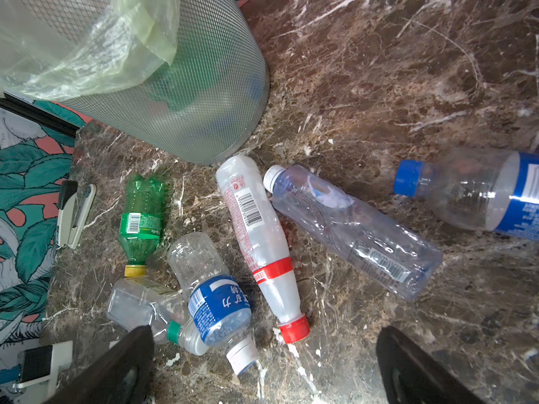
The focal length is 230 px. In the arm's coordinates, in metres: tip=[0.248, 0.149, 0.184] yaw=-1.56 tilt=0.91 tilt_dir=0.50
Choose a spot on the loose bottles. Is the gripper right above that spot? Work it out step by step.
Loose bottles: at (216, 307)
Going straight down, the gripper lands at: (347, 307)
Gap right in the image ≈ -0.124 m
Gap up in the image ≈ -0.001 m
Image right, in the arm's axes = (cos(yaw), sin(yaw)) = (cos(-1.56), sin(-1.56)) = (0.011, -1.000)
Image up, in the arm's axes = (-sin(yaw), cos(yaw)) = (1.000, 0.011)
Move = gap right × image right + gap up × image up = -0.124 × (0.011, -1.000) + (-0.001) × (1.000, 0.011) = (-0.002, 0.124) m
Goal = tip + move = (0.248, 0.149) + (-0.002, 0.124) = (0.246, 0.273) m
Length of the move = √((-0.002)² + 0.124²) = 0.124 m
Lined up (within 0.02 m)? 0.124 ≥ 0.02, so no
